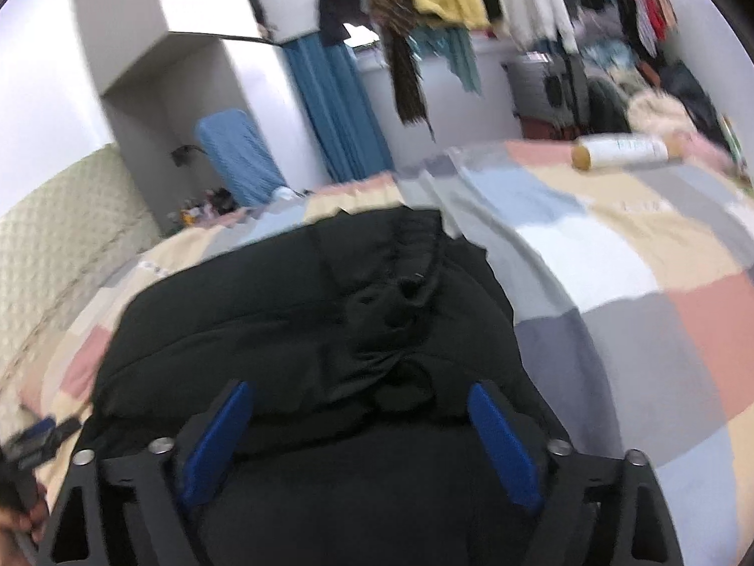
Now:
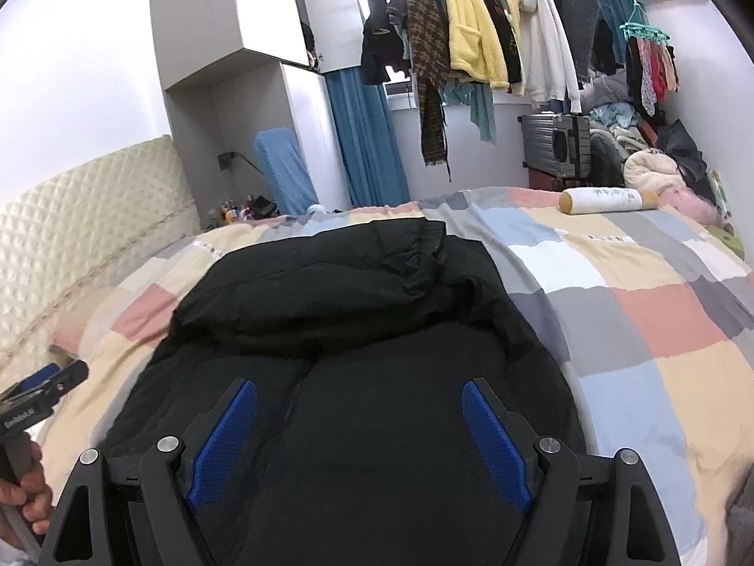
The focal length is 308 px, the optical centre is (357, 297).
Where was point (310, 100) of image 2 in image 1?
[264, 74]
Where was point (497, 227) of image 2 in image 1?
[498, 198]
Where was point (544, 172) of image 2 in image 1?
[540, 121]
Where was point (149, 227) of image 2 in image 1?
[100, 250]
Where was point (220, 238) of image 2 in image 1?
[167, 252]
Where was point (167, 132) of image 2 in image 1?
[108, 141]
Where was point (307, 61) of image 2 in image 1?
[257, 33]
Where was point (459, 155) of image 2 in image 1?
[440, 111]
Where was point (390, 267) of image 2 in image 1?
[308, 332]
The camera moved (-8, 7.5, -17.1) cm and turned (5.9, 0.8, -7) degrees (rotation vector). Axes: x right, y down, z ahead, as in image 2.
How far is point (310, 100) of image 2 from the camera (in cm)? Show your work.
Same point in image 1: (264, 74)
Lens distortion: too large to triangulate
Estimated depth ~ 146.9 cm
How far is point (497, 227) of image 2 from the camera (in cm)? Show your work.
Same point in image 1: (498, 198)
Lens distortion: too large to triangulate
Estimated depth ~ 65.5 cm
